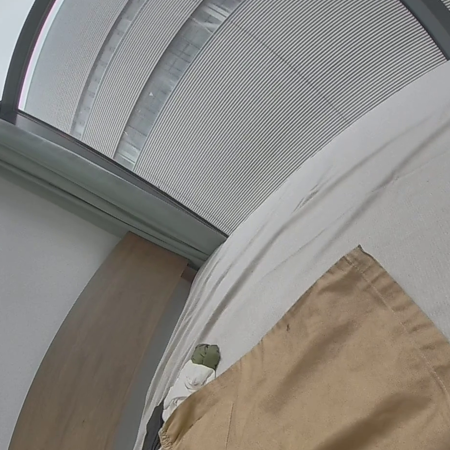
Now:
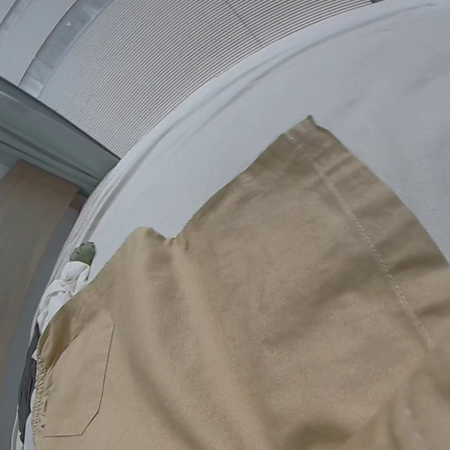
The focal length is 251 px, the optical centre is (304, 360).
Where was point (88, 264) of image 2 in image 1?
[212, 367]
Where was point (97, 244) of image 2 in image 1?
[221, 348]
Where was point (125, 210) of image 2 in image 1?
[252, 324]
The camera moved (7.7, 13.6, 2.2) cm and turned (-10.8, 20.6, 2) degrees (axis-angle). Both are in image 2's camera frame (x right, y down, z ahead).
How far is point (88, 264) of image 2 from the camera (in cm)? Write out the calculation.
Match in image 1: (212, 367)
Lens distortion: too large to triangulate
Depth ≈ 40.0 cm
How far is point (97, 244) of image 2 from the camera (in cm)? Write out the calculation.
Match in image 1: (221, 348)
Lens distortion: too large to triangulate
Depth ≈ 41.3 cm
